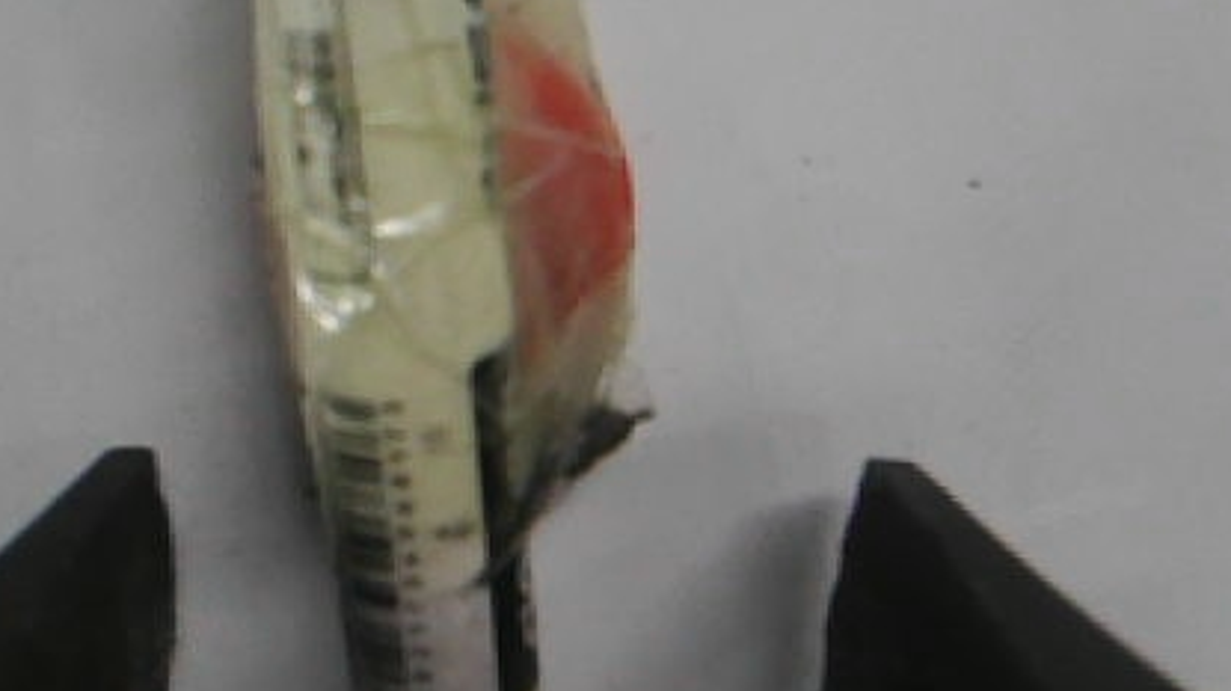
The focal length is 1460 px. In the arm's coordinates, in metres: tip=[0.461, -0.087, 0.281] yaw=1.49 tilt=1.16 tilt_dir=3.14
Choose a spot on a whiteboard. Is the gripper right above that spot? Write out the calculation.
Whiteboard: at (1101, 84)
Where the gripper would land: (503, 557)
Gap right in the image ≈ 0.053 m
Gap up in the image ≈ 0.033 m
Image right, in the arm's axes = (cos(yaw), sin(yaw)) = (cos(1.49), sin(1.49)) = (0.081, 0.997)
Image up, in the arm's axes = (-sin(yaw), cos(yaw)) = (-0.997, 0.081)
Move = gap right × image right + gap up × image up = 0.053 × (0.081, 0.997) + 0.033 × (-0.997, 0.081) = (-0.029, 0.056) m
Goal = tip + move = (0.461, -0.087) + (-0.029, 0.056) = (0.432, -0.031) m
Distance to move = √((-0.029)² + 0.056²) = 0.063 m
Lined up (within 0.02 m)? 0.063 ≥ 0.02, so no
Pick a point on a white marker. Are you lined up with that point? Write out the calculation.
White marker: at (375, 173)
Where the gripper would land: (503, 557)
Gap right in the image ≈ -0.004 m
Gap up in the image ≈ 0.008 m
Image right, in the arm's axes = (cos(yaw), sin(yaw)) = (cos(1.49), sin(1.49)) = (0.081, 0.997)
Image up, in the arm's axes = (-sin(yaw), cos(yaw)) = (-0.997, 0.081)
Move = gap right × image right + gap up × image up = -0.004 × (0.081, 0.997) + 0.008 × (-0.997, 0.081) = (-0.008, -0.003) m
Goal = tip + move = (0.461, -0.087) + (-0.008, -0.003) = (0.453, -0.090) m
Distance to move = √((-0.008)² + (-0.003)²) = 0.009 m
Lined up (within 0.02 m)? 0.009 < 0.02, so yes
